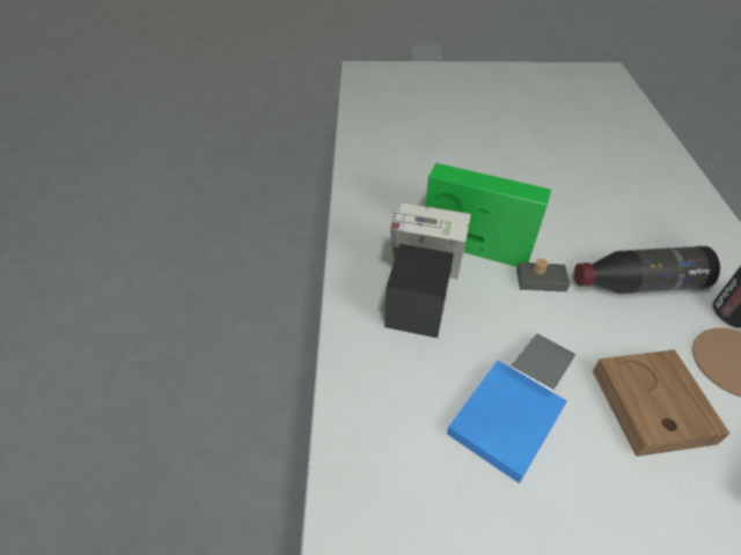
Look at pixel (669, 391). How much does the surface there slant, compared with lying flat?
0 deg
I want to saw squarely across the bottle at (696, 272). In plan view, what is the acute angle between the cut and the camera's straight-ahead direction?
5 deg
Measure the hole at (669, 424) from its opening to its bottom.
16 millimeters
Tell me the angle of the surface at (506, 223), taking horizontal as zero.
90 deg
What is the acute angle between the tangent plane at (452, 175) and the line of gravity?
89 deg
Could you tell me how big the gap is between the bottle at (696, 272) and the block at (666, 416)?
92 millimeters
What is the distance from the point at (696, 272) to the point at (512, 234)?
227 millimeters
